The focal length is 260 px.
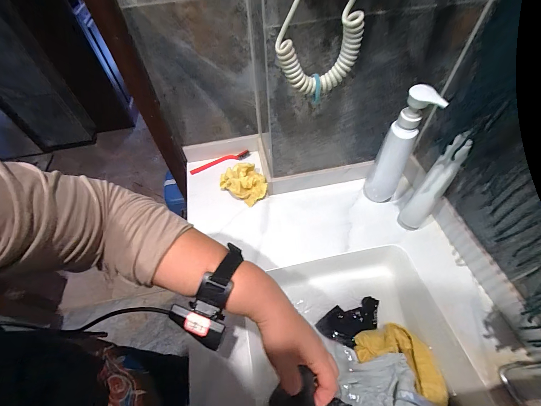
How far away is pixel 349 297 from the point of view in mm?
547

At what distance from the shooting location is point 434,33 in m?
0.414

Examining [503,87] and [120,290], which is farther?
[120,290]

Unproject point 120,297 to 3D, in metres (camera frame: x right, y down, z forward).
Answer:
(-0.737, 0.464, 1.284)

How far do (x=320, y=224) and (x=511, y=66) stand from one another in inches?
16.28

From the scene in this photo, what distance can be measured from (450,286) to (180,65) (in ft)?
2.215

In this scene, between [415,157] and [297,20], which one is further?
[415,157]

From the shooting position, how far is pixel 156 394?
34.3 centimetres

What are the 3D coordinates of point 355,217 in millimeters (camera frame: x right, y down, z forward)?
(190, 32, 586)

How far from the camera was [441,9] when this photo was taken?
0.390m

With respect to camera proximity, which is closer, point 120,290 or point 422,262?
point 422,262

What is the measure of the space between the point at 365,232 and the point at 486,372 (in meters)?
0.285

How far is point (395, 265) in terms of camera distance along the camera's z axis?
54.0cm

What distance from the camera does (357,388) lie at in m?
0.450

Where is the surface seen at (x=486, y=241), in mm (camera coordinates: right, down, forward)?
(388, 69, 469)

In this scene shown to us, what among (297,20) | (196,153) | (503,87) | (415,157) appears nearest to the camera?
(297,20)

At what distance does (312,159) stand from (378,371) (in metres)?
0.419

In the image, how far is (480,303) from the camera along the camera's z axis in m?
0.463

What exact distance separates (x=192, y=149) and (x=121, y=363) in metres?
0.490

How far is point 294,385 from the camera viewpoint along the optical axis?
0.278 metres

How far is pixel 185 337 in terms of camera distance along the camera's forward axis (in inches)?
47.12

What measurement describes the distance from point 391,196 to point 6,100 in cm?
213.1

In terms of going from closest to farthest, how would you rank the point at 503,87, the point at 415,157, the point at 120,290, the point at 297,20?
1. the point at 297,20
2. the point at 503,87
3. the point at 415,157
4. the point at 120,290
